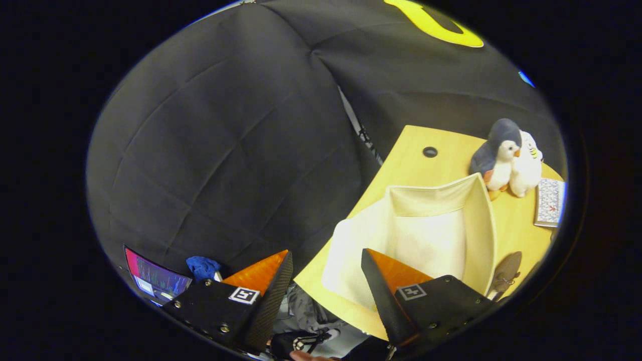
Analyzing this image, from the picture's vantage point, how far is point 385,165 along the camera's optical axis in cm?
56.9

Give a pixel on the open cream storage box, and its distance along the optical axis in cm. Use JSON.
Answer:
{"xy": [426, 235], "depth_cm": 33.9}

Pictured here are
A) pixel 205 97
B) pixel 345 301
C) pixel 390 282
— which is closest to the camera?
pixel 390 282

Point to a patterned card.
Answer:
(549,203)

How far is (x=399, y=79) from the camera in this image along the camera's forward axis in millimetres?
483

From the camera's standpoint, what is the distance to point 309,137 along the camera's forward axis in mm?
718

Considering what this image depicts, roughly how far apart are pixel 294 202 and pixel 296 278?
437mm

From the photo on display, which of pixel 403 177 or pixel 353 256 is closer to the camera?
pixel 353 256

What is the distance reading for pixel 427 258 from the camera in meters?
0.303

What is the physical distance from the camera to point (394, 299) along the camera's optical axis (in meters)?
0.063

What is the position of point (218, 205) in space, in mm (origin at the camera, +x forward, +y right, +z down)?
(566, -435, 85)

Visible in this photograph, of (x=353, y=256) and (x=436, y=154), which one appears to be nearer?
(x=353, y=256)

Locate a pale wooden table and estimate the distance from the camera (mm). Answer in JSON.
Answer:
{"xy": [416, 168], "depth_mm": 492}

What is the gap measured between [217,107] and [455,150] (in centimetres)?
87.3

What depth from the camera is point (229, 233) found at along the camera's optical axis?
0.633 metres

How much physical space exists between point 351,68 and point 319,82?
0.176m

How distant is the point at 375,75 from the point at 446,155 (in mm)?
485

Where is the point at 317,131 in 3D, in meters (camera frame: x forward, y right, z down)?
(0.729, -0.038, -0.300)

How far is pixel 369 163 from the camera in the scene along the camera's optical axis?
3.520 ft

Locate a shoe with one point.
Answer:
(505, 273)

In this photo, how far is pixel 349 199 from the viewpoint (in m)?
1.057
